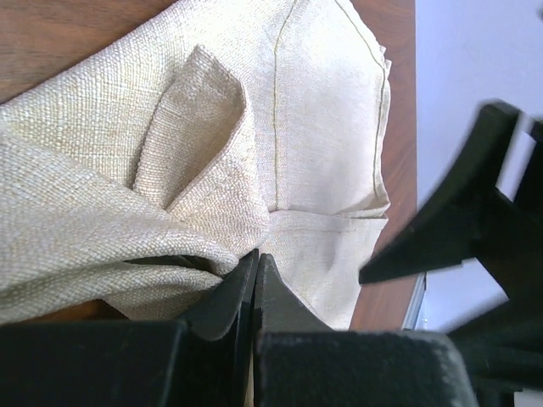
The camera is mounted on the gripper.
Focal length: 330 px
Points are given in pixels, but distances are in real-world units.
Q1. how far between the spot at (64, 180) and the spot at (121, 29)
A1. around 5.1 cm

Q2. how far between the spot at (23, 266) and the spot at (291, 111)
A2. around 15.0 cm

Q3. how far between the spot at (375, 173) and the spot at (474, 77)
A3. around 36.0 cm

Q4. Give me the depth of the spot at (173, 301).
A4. around 10.1 cm

